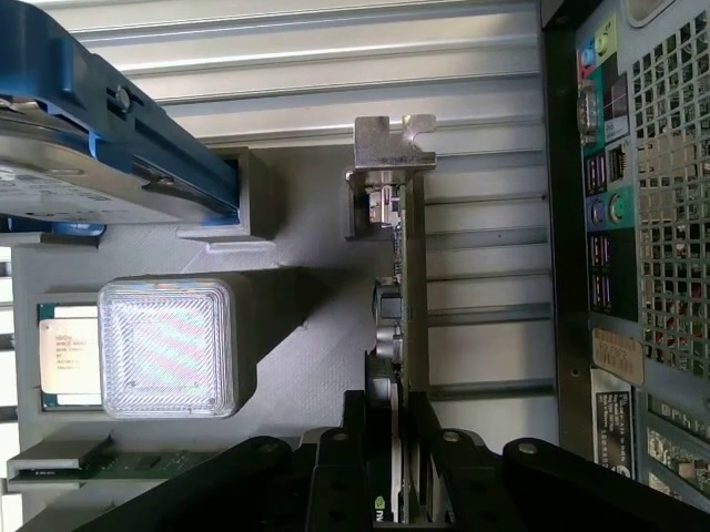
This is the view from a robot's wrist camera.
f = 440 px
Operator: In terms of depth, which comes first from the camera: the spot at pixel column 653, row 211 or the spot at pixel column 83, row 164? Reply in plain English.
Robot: Between the spot at pixel column 653, row 211 and the spot at pixel column 83, row 164, the one more in the foreground is the spot at pixel column 83, row 164.
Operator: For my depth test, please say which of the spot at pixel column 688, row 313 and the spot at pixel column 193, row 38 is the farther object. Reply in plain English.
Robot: Between the spot at pixel column 193, row 38 and the spot at pixel column 688, row 313, the one that lies farther from the camera is the spot at pixel column 193, row 38.
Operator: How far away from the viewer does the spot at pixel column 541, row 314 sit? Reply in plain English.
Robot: The spot at pixel column 541, row 314 appears at a camera distance of 22.4 centimetres.
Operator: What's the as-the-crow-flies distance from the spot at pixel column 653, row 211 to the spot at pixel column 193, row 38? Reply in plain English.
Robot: The spot at pixel column 653, row 211 and the spot at pixel column 193, row 38 sit about 22.9 centimetres from each other.
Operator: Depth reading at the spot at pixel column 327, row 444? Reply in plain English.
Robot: The spot at pixel column 327, row 444 is at a depth of 11.2 centimetres.
